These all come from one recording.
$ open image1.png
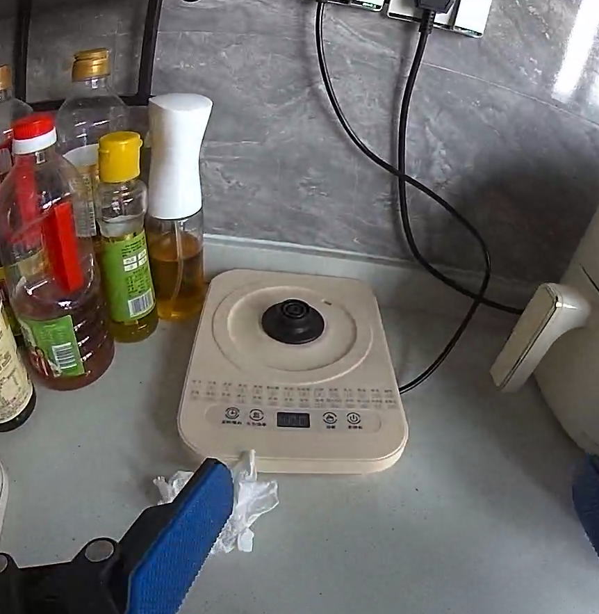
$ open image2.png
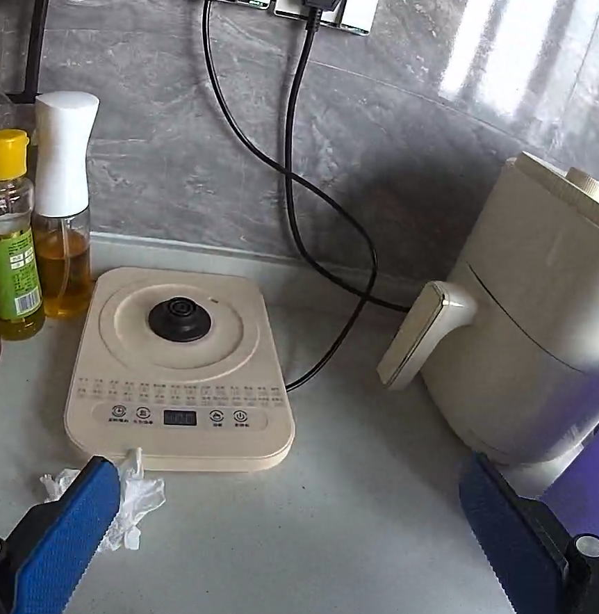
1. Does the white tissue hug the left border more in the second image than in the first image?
yes
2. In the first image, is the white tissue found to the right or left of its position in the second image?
right
